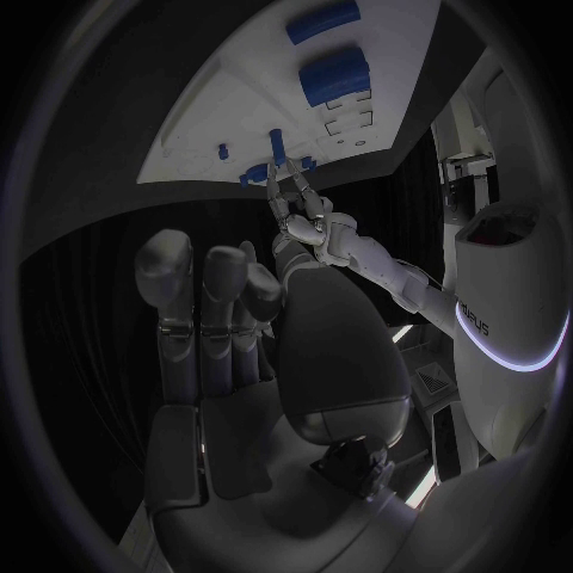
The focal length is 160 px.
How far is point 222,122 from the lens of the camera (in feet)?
0.44

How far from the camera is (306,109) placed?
0.16 metres

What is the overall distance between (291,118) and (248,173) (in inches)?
6.92

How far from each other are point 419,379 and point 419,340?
566 millimetres

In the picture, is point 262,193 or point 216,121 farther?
point 262,193

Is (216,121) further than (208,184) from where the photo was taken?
No

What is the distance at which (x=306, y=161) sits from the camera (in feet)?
1.01

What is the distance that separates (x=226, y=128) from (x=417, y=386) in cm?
277.3

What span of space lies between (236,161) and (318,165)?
225mm

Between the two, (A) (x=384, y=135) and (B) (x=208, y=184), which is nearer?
(A) (x=384, y=135)

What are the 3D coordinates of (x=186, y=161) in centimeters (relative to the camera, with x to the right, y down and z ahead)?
(-15.1, -15.7, 19.8)

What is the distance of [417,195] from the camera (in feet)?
3.43

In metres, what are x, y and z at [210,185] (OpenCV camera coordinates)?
(-0.182, -0.204, 0.353)

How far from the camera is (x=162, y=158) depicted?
16.1cm

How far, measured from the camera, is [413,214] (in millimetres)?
1100

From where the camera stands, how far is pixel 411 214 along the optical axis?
3.641ft

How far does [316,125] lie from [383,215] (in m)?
1.34

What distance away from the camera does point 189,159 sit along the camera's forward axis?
19.5 cm

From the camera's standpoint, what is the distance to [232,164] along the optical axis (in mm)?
265

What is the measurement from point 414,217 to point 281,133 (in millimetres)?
1532

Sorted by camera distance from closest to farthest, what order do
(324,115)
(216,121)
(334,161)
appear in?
(216,121) → (324,115) → (334,161)

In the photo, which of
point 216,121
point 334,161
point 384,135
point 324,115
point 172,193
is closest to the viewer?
point 216,121

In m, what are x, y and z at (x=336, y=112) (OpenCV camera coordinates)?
(0.067, -0.175, 0.151)
